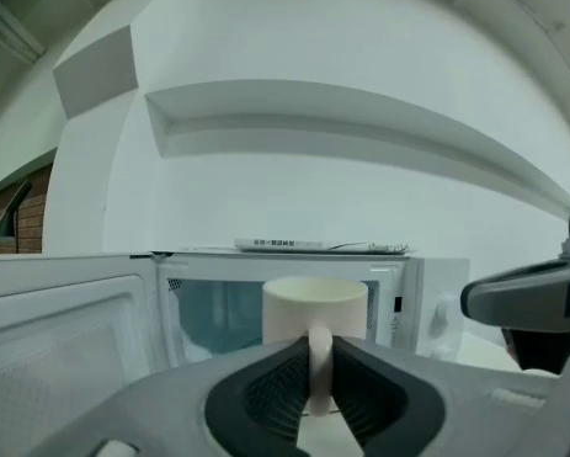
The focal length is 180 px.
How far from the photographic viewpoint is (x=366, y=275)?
0.221 m

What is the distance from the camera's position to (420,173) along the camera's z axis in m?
0.584

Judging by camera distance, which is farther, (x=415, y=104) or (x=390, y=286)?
(x=415, y=104)

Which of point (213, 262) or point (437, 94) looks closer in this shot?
point (213, 262)

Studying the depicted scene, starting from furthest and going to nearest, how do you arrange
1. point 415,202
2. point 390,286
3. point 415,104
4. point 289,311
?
point 415,202, point 415,104, point 390,286, point 289,311

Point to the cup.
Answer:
[314, 302]

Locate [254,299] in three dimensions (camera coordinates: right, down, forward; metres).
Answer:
(-0.087, 0.190, 0.483)

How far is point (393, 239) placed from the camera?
0.564 metres

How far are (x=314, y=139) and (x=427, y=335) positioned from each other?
63.5 cm

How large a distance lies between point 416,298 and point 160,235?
0.728m

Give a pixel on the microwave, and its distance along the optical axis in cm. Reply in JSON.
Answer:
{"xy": [432, 299], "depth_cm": 18.2}

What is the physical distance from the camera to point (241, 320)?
47.6 centimetres

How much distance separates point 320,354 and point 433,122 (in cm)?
79.0

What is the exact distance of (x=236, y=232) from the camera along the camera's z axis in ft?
1.939

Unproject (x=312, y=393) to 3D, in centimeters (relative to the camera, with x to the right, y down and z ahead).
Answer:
(1.2, 10.1, 8.8)

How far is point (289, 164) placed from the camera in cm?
60.7

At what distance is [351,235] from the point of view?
57.2cm

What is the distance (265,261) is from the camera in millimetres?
226

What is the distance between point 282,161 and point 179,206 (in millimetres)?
373
